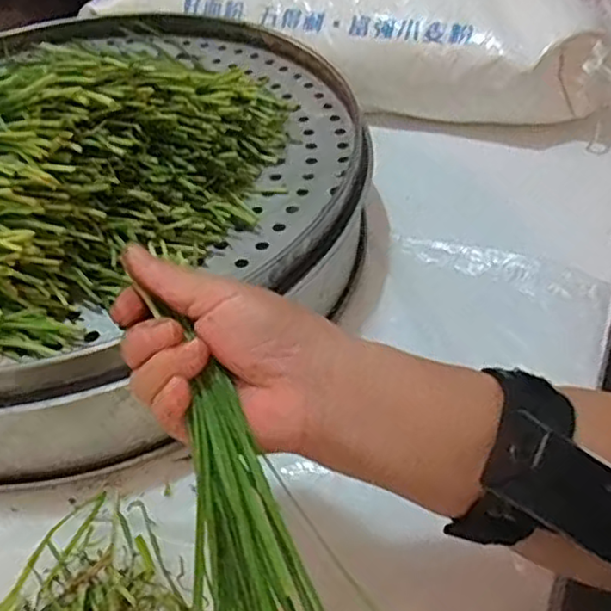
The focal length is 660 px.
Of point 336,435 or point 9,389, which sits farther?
point 9,389

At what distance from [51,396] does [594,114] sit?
58.6 centimetres

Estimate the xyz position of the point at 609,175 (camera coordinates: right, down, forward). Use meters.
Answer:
(0.296, -0.127, 0.660)

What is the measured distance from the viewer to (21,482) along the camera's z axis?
0.434 metres

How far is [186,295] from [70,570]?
20.2cm

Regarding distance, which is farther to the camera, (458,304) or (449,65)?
(449,65)

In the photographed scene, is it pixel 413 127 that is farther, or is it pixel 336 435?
pixel 413 127

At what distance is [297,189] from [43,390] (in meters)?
0.252

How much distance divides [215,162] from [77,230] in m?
0.116

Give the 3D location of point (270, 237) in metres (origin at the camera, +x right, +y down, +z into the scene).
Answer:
(-0.026, -0.050, 0.490)

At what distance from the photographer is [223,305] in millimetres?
292

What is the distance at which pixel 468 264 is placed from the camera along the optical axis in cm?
55.6

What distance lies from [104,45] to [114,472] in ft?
1.730

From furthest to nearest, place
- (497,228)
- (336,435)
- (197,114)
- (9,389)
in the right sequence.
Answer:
(497,228)
(197,114)
(9,389)
(336,435)

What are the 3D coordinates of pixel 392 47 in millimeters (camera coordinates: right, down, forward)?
(91, -269, 696)

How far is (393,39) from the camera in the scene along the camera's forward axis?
0.695 metres

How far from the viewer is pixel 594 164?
67.4 cm

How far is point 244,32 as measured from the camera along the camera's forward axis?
72.8 cm

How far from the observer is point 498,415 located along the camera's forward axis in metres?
0.286

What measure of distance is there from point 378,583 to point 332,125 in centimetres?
38.6

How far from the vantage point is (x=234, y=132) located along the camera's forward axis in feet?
1.775

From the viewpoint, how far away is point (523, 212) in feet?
2.071

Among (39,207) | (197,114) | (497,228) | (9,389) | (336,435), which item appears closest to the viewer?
(336,435)
